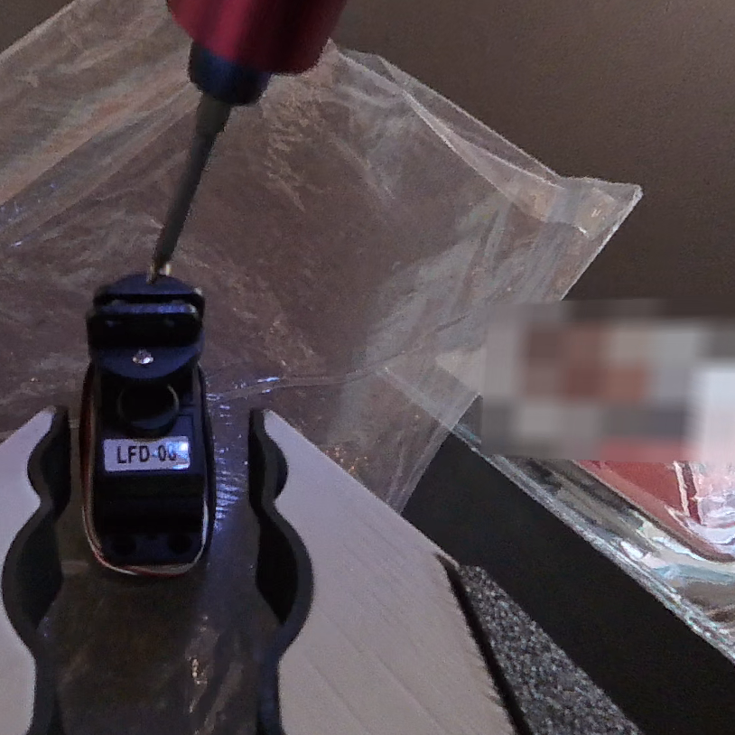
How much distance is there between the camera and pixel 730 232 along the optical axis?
0.795ft

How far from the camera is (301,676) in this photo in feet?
0.24

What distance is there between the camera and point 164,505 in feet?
0.41

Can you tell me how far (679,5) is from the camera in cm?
28.7

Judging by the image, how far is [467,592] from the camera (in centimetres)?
9.3

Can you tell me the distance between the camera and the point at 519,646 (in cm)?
8.5

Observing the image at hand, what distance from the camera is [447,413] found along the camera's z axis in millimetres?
190

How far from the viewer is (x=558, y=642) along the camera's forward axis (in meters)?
0.17

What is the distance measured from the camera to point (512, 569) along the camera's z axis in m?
0.17
